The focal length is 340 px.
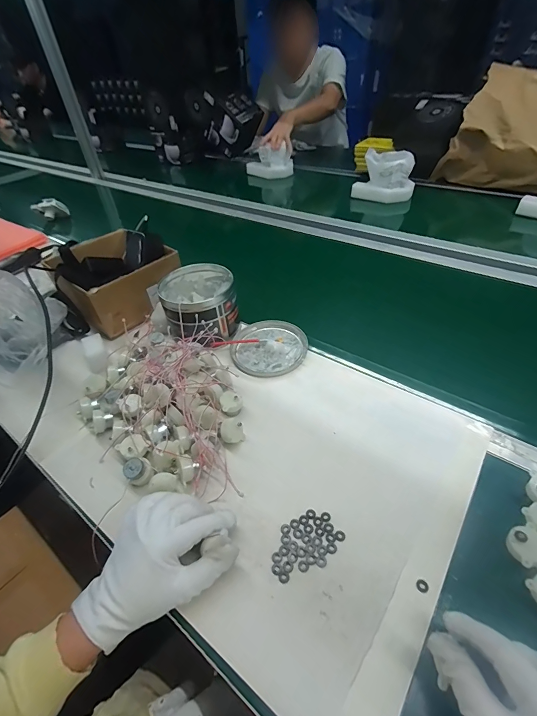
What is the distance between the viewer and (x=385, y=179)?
102.8 centimetres

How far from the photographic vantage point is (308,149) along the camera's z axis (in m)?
1.580

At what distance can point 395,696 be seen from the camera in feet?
0.903

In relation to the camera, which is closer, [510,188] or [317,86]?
[510,188]

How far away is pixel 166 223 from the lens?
1708 mm

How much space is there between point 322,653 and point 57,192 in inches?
72.00

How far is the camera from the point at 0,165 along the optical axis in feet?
6.343

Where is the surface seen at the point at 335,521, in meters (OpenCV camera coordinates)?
(0.074, 0.179, 0.376)

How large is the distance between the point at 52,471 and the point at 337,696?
40.3 cm

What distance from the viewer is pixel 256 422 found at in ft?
1.587

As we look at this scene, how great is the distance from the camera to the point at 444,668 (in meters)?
0.253

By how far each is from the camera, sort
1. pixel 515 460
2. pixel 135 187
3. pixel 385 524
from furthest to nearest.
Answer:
pixel 135 187, pixel 515 460, pixel 385 524

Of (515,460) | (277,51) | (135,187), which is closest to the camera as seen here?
(515,460)

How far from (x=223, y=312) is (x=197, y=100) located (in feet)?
3.973

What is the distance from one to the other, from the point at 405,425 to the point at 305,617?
0.260 metres

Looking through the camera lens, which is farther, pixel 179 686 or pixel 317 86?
pixel 317 86

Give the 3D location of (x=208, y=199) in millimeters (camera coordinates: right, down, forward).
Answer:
(-207, -549, 1188)

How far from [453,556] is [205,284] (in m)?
0.550

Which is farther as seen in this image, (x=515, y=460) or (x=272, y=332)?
(x=272, y=332)

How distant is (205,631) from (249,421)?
23.5 centimetres

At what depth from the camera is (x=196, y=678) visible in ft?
1.308

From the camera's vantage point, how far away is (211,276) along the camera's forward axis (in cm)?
64.8

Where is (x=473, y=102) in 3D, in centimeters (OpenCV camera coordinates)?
(58.4, -72.6, 97.4)
